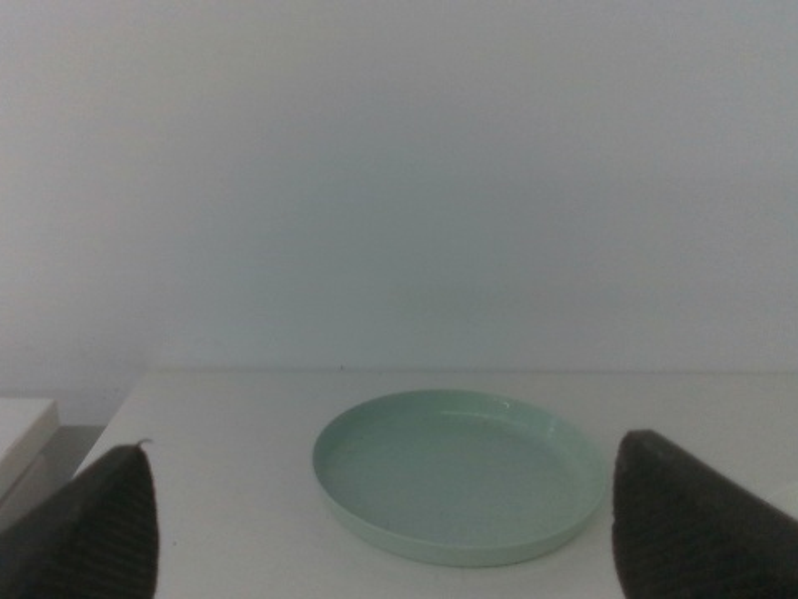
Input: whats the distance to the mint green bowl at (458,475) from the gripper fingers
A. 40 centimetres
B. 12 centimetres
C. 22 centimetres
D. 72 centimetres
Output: A
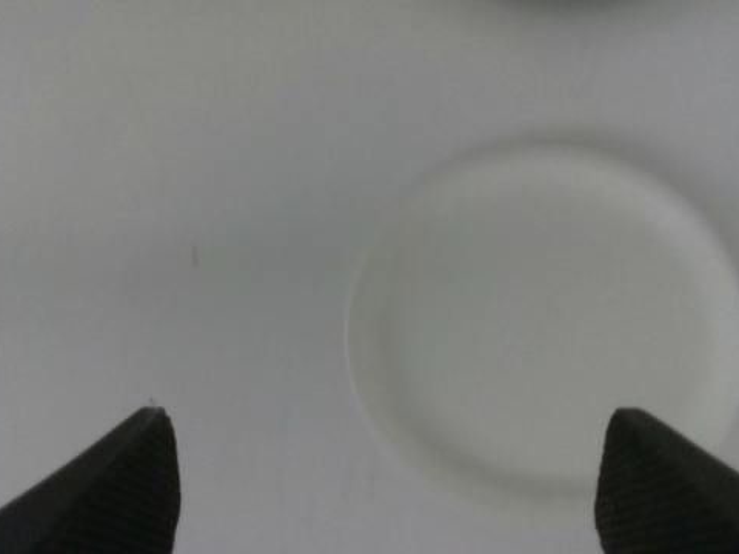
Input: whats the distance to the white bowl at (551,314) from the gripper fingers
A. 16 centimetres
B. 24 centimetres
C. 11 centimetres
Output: B
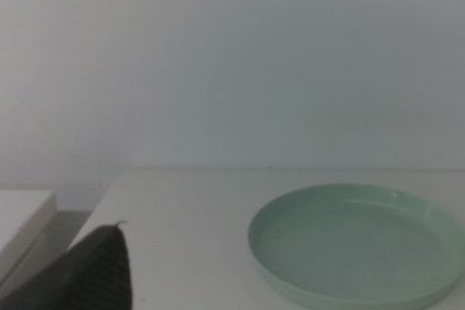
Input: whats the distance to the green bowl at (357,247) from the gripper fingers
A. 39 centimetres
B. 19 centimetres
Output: A
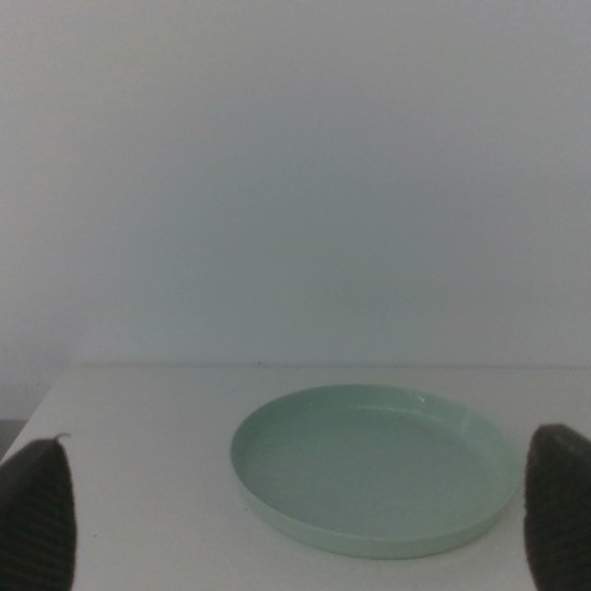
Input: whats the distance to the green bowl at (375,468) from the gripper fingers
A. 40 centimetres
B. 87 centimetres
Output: A
